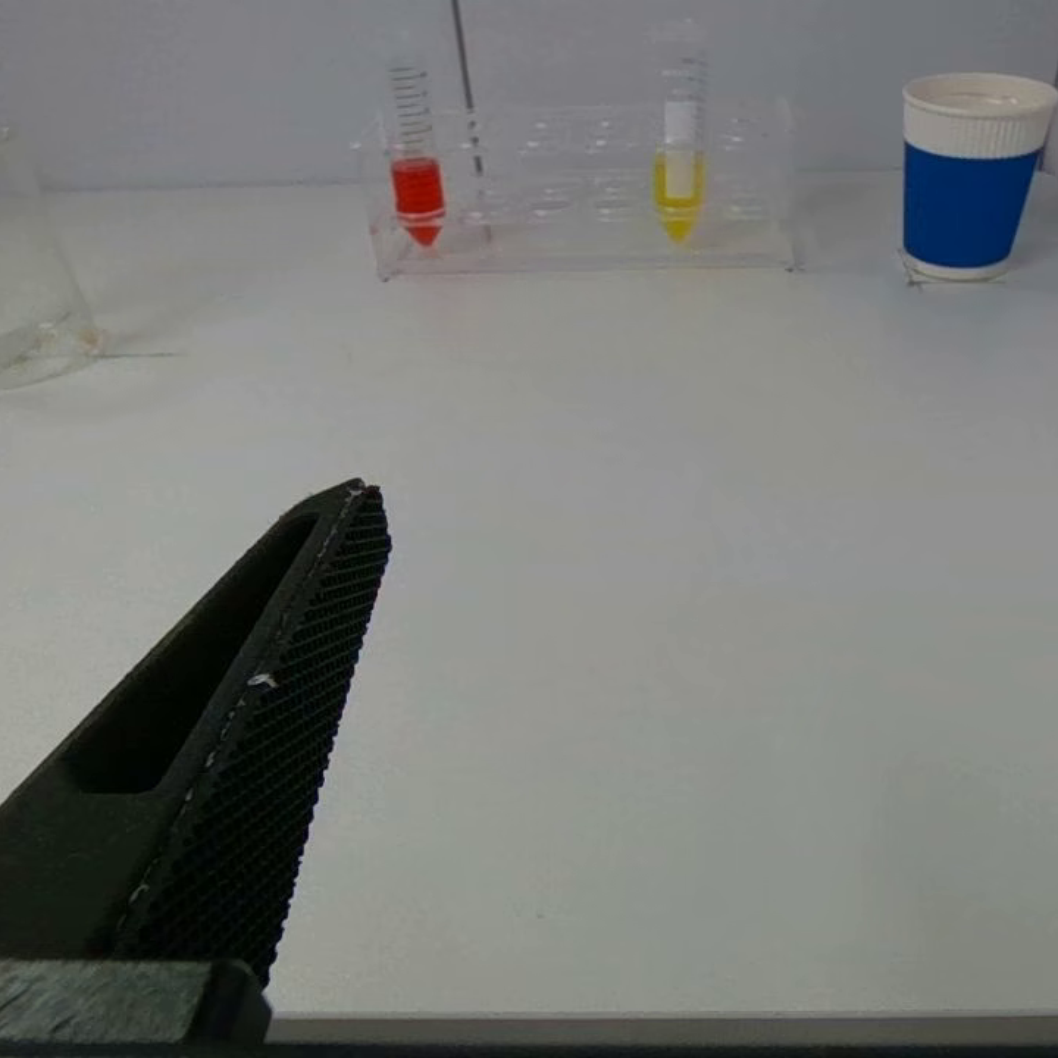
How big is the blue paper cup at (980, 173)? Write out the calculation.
Actual size ≈ 10.8 cm
Endpoints: (980, 74), (980, 278)
Size in the image = 278 − 74 = 204 px
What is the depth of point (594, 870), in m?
0.244
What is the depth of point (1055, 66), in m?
0.637
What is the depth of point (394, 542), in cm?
35.2
